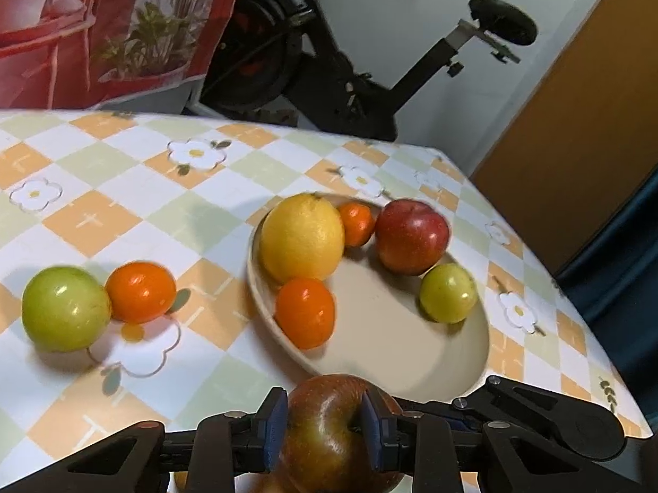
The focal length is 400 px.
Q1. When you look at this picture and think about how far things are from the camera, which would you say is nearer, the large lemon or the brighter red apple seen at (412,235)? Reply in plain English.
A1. Depth-wise, of the large lemon and the brighter red apple seen at (412,235), the nearer is the large lemon.

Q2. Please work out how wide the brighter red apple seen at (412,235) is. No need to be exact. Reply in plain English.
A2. From the image, the width of the brighter red apple seen at (412,235) is estimated at 6 centimetres.

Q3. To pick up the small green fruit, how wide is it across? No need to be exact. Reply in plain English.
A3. The breadth of the small green fruit is about 5 centimetres.

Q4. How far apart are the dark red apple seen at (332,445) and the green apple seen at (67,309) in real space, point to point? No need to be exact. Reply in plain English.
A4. distance from the dark red apple seen at (332,445) to the green apple seen at (67,309) is roughly 13 centimetres

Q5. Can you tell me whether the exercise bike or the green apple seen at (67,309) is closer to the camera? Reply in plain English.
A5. Comparing the exercise bike and the green apple seen at (67,309), the smaller distance from the camera belongs to the green apple.

